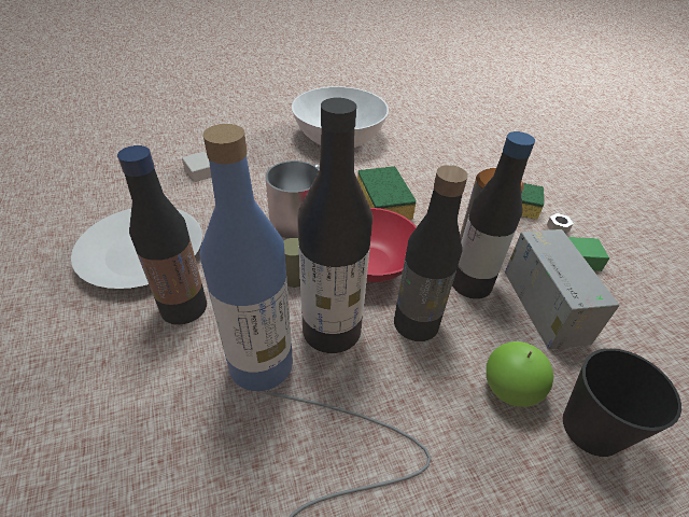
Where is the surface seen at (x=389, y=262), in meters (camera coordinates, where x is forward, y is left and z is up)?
(0.665, -0.067, -0.006)

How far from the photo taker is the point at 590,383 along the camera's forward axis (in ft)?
1.61

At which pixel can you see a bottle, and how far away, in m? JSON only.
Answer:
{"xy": [162, 241], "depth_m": 0.479}

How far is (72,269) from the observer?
63.5 cm

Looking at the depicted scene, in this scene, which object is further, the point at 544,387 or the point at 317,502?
the point at 544,387

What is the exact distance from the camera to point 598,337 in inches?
22.97

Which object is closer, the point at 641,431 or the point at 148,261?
the point at 641,431

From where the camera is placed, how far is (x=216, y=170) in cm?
33.6

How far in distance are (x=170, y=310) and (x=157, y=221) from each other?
0.13 metres

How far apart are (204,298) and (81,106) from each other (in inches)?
27.53

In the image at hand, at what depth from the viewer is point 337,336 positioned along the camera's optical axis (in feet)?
1.73

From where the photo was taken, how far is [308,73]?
3.862ft

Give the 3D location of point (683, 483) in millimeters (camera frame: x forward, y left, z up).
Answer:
(454, -344, -228)

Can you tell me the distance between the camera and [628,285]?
0.65 metres

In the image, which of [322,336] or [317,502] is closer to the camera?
[317,502]

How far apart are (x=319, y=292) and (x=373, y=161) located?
1.533 feet

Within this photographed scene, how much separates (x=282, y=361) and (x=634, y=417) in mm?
379

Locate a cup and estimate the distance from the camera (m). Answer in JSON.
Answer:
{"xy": [623, 396], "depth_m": 0.481}

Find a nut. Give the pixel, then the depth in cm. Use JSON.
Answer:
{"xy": [560, 223], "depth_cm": 72.8}

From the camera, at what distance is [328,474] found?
1.465 feet
